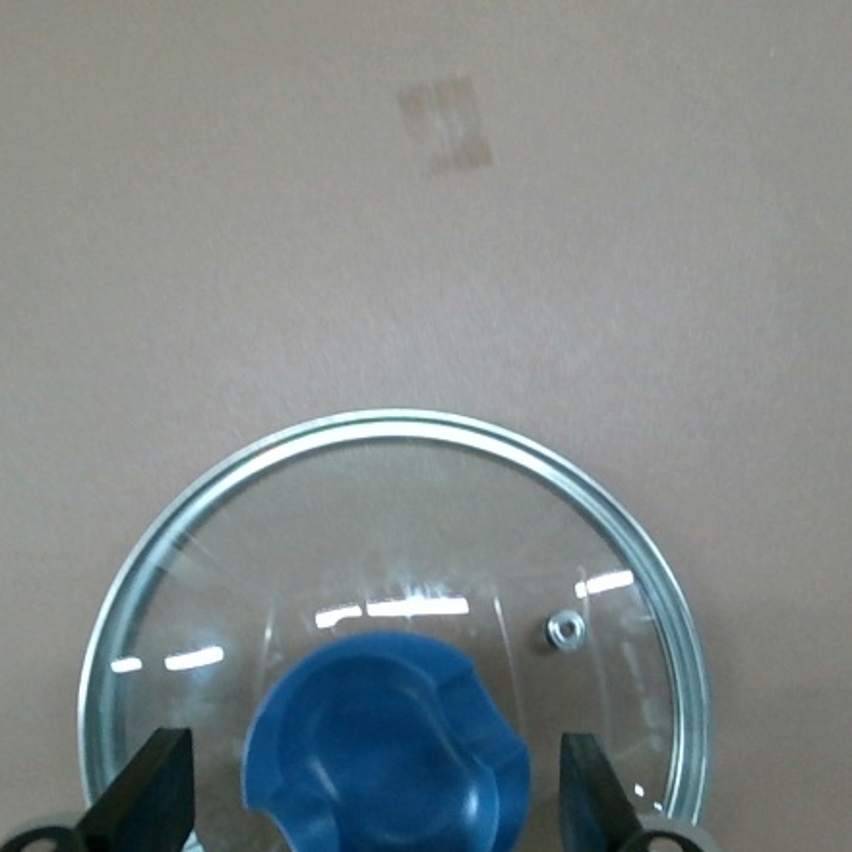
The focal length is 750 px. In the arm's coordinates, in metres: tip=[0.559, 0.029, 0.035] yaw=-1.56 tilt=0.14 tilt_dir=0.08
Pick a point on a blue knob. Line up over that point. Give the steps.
Blue knob: at (390, 773)
Spot straight below the gripper: (377, 756)
Offset right in the picture ≈ 0.003 m
Offset up in the picture ≈ -0.001 m
Picture right, in the arm's axes = (cos(yaw), sin(yaw)) = (cos(-1.56), sin(-1.56)) = (0.011, -1.000)
Picture up, in the arm's axes = (-sin(yaw), cos(yaw)) = (1.000, 0.011)
Move = offset right * picture right + offset up * picture up = 0.003 * (0.011, -1.000) + (-0.001) * (1.000, 0.011) = (-0.001, -0.003) m
Goal = tip + move = (0.559, 0.029) + (-0.001, -0.003) = (0.558, 0.026) m
Length of the move = sqrt((-0.001)^2 + (-0.003)^2) = 0.003 m
Lined up before moving (within 0.02 m)? 0.003 < 0.02, so yes
